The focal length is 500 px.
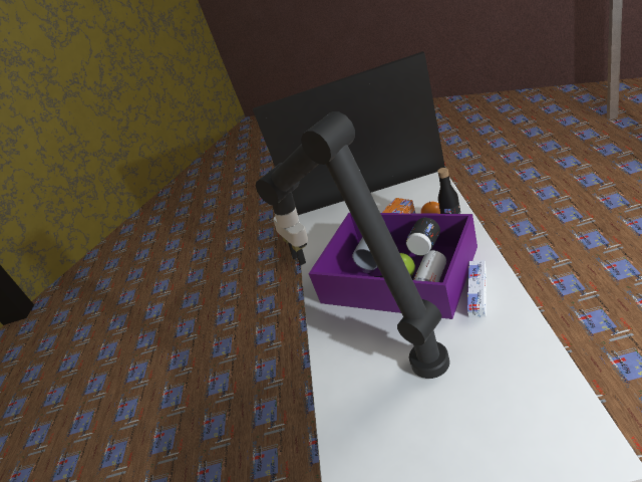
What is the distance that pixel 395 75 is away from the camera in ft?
5.676

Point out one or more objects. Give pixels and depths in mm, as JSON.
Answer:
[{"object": "jar", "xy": [422, 236], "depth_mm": 1412}, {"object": "box", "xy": [476, 289], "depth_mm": 1319}]

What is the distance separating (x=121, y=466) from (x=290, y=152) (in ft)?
5.276

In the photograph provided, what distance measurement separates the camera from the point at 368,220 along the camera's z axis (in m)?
0.996

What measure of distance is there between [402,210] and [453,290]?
41.1cm

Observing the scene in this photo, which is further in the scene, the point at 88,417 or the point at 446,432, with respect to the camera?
the point at 88,417

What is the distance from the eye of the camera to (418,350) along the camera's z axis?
1162 millimetres

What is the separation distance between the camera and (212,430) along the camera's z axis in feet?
7.477

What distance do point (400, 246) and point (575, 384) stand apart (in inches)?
26.70

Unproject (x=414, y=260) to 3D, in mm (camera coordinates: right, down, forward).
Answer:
(286, 60, 1536)

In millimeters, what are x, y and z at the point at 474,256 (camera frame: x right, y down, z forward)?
(451, 46, 1475)

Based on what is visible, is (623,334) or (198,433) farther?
(198,433)

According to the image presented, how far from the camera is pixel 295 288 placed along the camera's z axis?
9.575 ft

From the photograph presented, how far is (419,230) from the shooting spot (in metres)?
1.429

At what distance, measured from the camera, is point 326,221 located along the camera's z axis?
1.869 m

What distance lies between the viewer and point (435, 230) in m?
1.453

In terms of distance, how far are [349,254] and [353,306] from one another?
238 mm

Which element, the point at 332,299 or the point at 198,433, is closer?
the point at 332,299
